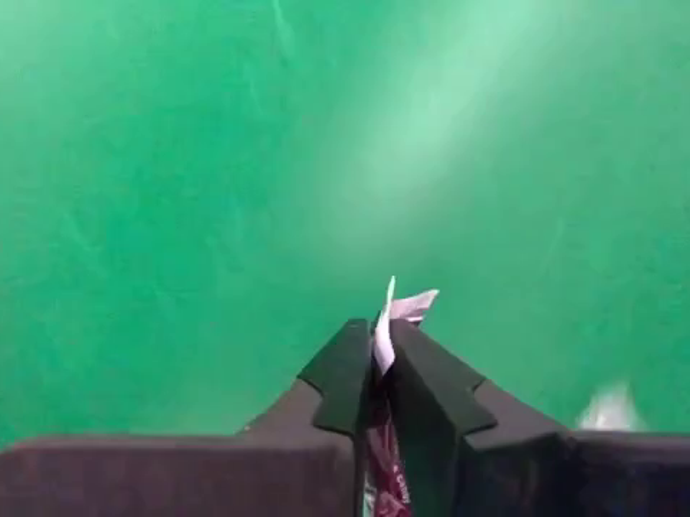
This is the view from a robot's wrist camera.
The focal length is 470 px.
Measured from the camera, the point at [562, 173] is 19 cm away.
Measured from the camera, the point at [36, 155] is 17 cm away.
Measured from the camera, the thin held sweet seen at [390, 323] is 10 cm away.
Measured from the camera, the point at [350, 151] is 18 cm away.
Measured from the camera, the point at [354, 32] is 18 cm away.
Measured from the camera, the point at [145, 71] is 18 cm away.
